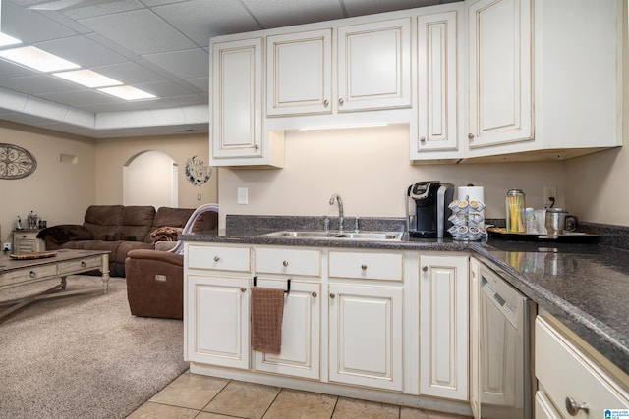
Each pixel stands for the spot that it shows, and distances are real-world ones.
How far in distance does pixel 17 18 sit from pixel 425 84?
115 inches

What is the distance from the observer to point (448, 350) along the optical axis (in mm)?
1716

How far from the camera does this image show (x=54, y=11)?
2361 millimetres

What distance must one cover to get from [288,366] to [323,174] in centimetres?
130

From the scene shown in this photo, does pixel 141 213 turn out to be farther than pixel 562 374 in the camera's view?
Yes

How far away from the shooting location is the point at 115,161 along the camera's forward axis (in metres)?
6.59

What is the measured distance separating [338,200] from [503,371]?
1.47m

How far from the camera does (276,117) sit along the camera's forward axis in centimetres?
229

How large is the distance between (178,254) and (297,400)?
1743mm

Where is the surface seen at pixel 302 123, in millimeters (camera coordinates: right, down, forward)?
(-81, -568, 2254)

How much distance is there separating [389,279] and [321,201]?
3.03 feet

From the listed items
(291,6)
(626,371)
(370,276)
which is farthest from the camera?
(291,6)

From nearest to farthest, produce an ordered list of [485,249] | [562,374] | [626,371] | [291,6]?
[626,371] → [562,374] → [485,249] → [291,6]

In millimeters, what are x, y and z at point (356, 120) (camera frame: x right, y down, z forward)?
(261, -559, 2145)

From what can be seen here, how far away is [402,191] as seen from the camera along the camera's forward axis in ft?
7.74

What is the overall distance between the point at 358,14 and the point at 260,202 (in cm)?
148

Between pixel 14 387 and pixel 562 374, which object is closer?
pixel 562 374

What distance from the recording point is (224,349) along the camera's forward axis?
2.04 meters

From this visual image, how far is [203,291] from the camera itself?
207 cm

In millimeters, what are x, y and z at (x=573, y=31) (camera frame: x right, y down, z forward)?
(1192, -819, 1580)

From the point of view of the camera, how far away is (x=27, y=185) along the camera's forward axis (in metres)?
5.44

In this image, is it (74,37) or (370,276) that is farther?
(74,37)

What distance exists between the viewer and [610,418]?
1.73 feet
